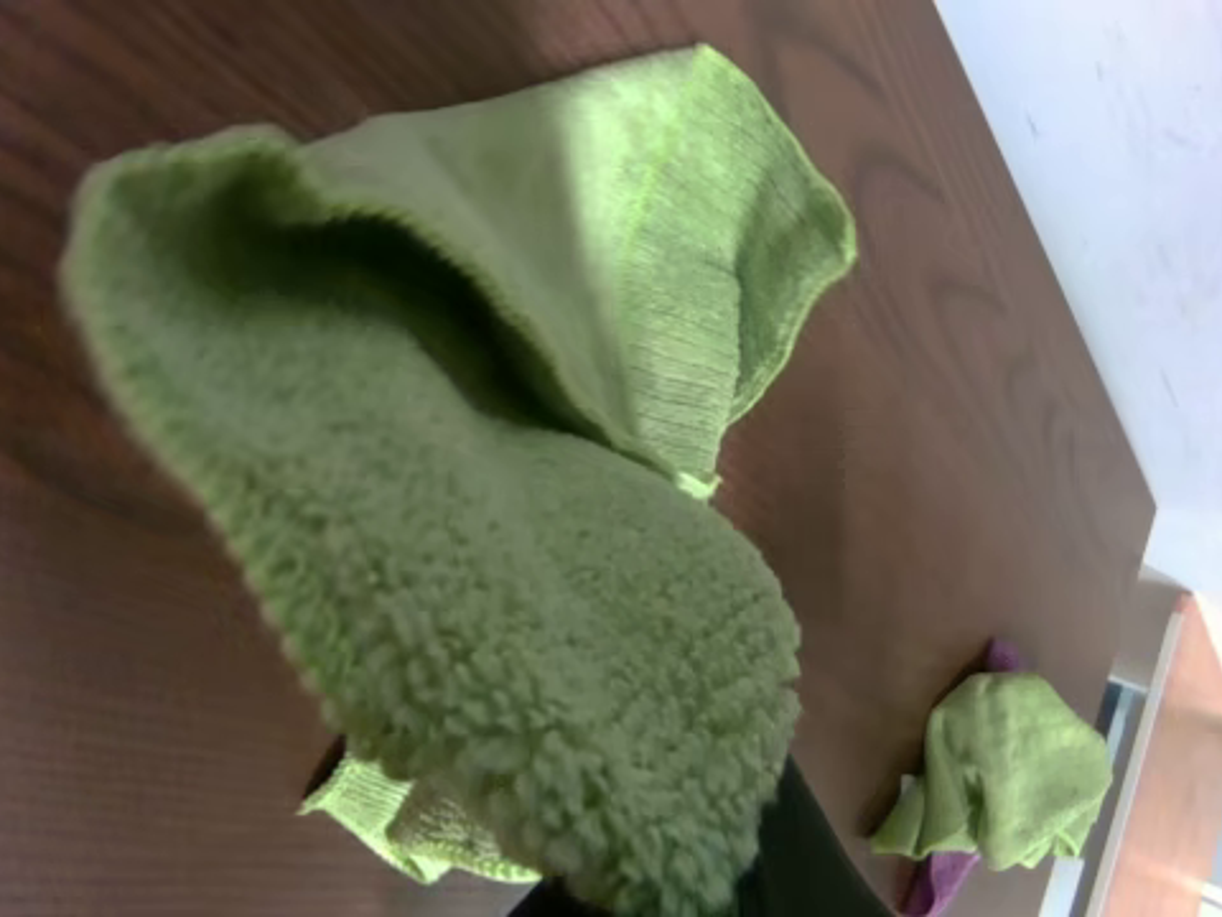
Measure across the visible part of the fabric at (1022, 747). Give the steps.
Real size ≈ 13.2 cm
Endpoints: (973, 852), (1050, 688)
Size in pixels = √((1050 - 973)² + (852 - 688)²) = 181 px
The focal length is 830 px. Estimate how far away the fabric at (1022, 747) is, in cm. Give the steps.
Distance = focal length × real size / size in pixels = 830 × 13.2 / 181 = 60.5 cm
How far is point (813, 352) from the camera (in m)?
0.39
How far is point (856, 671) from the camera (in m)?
0.48
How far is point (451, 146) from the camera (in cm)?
22.1
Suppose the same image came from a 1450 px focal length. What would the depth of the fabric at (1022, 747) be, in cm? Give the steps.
Distance = focal length × real size / size in pixels = 1450 × 13.2 / 181 = 105.7 cm
